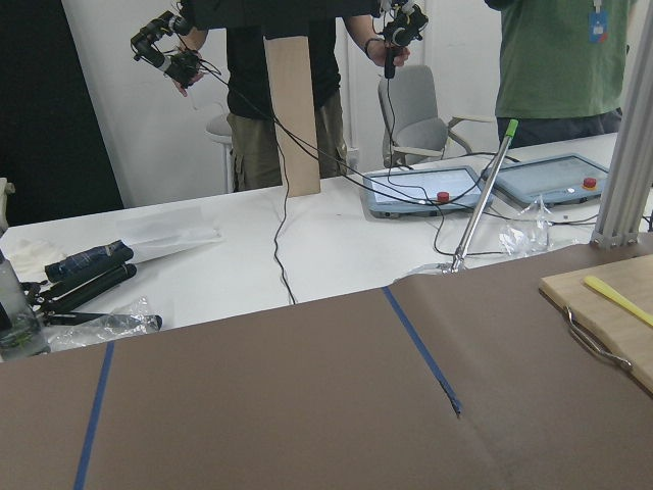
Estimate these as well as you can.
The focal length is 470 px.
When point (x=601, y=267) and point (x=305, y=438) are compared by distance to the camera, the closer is point (x=305, y=438).
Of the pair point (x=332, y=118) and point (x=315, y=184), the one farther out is point (x=332, y=118).
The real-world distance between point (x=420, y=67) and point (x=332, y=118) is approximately 67 centimetres.
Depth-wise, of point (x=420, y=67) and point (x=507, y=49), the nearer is point (x=507, y=49).
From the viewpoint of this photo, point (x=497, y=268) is 75 centimetres away.
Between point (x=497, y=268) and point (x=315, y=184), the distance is 63 centimetres.
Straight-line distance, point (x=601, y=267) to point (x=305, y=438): 50 centimetres.
